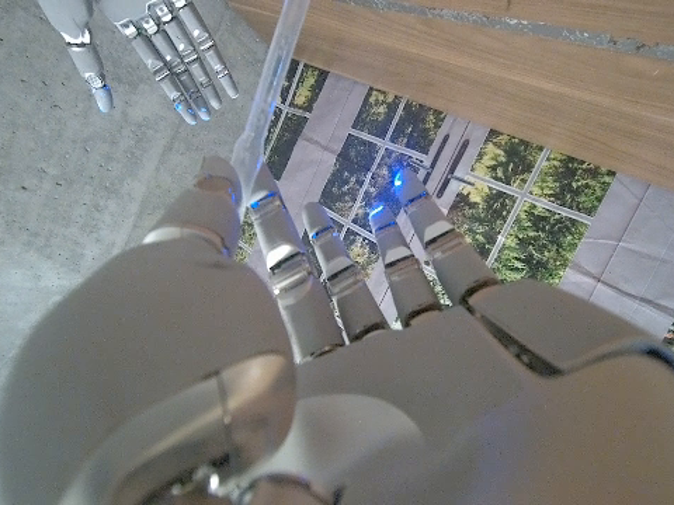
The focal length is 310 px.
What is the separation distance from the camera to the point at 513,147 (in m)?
0.580

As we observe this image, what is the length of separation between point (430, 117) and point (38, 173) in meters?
0.875

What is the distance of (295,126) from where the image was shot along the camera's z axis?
2.998 feet

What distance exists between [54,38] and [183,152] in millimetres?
312

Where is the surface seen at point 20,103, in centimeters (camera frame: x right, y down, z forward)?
(-63.5, -27.7, 70.4)

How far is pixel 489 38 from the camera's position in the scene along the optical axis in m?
0.400

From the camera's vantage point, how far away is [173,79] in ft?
1.258

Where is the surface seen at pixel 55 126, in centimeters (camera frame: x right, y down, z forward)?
(-61.1, -25.1, 75.4)

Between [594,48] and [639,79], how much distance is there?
59 millimetres

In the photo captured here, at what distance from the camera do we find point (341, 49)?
27.50 inches

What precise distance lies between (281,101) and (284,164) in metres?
0.195

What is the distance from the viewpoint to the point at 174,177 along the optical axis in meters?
0.963

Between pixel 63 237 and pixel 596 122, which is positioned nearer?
pixel 596 122

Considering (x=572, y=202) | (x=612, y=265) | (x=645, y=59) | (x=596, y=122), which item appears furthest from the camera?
(x=572, y=202)

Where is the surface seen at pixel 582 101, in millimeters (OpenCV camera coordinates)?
(330, -187, 397)

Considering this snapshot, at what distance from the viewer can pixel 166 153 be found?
92.5cm

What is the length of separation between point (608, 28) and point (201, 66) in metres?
0.441

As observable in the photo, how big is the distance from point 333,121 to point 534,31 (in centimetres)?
54.9

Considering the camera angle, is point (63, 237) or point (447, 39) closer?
point (447, 39)

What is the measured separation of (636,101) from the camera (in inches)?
13.54

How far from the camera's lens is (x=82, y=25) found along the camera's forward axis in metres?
0.324

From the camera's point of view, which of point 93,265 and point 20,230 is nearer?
point 20,230

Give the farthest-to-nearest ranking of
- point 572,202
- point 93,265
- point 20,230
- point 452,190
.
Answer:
point 93,265, point 20,230, point 452,190, point 572,202
